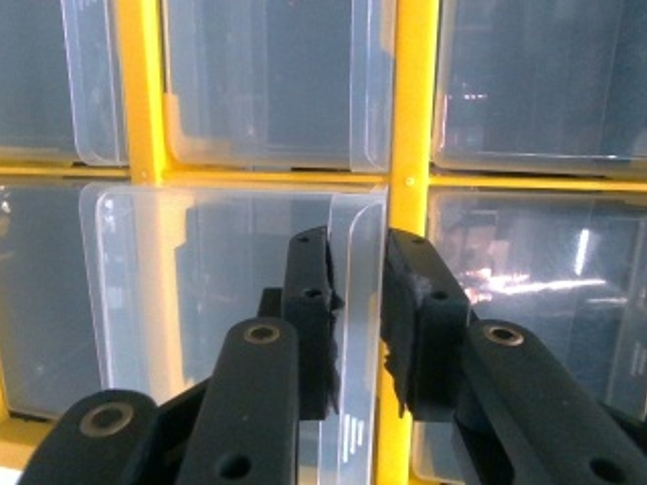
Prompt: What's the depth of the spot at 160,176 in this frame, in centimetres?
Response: Roughly 16 cm.

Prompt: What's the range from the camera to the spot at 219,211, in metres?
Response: Roughly 0.16 m.

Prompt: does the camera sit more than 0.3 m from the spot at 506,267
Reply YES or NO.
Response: NO.

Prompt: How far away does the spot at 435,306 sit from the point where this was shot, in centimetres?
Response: Roughly 8 cm.

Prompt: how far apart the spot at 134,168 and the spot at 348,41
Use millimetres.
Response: Roughly 88 mm.

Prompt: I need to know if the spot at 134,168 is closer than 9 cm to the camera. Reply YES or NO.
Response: NO.

